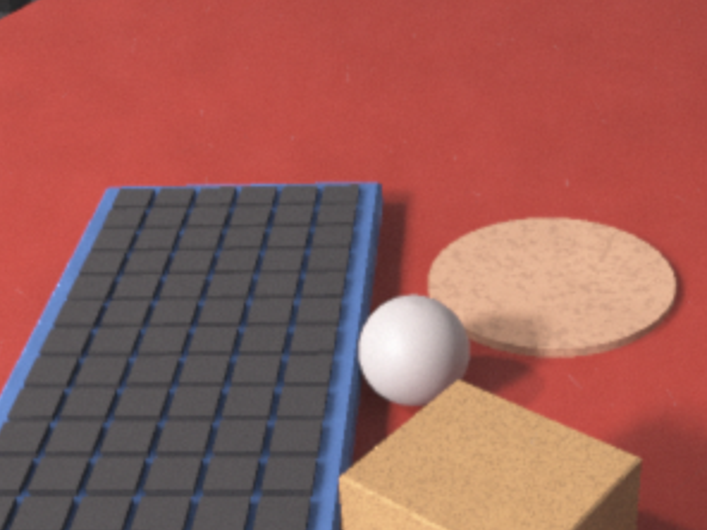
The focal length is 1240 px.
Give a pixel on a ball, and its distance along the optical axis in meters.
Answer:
(414, 349), 0.426 meters

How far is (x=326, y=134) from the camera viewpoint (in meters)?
0.651

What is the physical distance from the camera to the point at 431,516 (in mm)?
315

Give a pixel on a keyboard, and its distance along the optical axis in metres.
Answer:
(149, 492), 0.396 metres

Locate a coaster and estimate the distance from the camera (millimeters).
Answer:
(552,287), 504 millimeters

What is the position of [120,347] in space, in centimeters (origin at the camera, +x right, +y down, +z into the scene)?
(-8.7, 3.1, 46.5)

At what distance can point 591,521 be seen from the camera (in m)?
0.315

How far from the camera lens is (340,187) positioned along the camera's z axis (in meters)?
0.563

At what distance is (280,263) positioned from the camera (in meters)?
0.509

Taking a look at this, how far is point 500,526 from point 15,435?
0.190m

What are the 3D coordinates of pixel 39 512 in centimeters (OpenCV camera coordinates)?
(-9.9, 7.8, 38.9)

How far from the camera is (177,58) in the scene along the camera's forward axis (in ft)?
2.477

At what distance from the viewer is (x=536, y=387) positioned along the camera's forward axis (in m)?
0.455

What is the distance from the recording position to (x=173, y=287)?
498 millimetres
